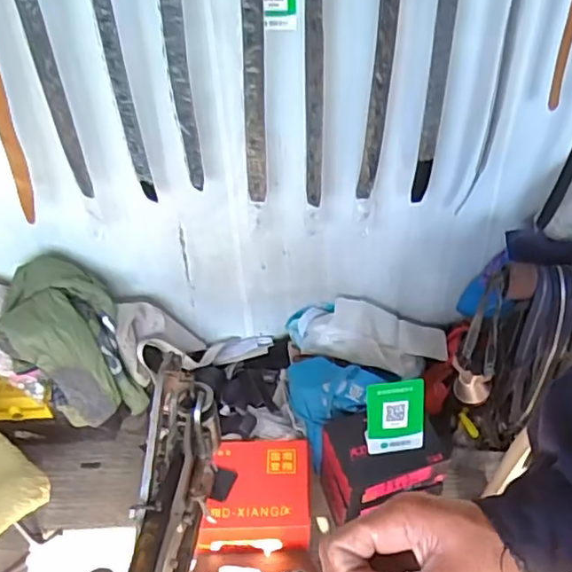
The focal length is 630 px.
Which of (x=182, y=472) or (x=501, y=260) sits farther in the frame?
(x=501, y=260)

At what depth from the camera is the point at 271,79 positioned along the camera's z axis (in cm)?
110.2

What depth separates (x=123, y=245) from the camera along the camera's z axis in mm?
1298

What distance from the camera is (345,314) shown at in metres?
1.405

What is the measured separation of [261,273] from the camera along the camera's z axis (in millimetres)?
1404

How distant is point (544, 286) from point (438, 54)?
406 millimetres

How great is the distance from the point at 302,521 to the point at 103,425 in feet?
1.496

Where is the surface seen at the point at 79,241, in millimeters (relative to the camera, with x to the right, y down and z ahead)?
(-396, -72, 1281)

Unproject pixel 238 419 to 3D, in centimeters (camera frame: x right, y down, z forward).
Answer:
(-9.9, 30.2, 136.9)

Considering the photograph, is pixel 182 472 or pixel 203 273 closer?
pixel 182 472

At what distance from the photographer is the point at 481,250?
4.487ft

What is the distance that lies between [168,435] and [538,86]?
83.4cm

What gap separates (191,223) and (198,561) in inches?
26.92

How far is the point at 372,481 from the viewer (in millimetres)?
1155

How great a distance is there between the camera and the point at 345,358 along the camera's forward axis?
1406 mm

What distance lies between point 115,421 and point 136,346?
0.531ft

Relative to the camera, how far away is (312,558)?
123.1cm

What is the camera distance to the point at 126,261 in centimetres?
133.2

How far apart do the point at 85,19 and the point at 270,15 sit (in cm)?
26.7

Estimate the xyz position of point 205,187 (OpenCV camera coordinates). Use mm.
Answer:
(-143, -168, 1215)
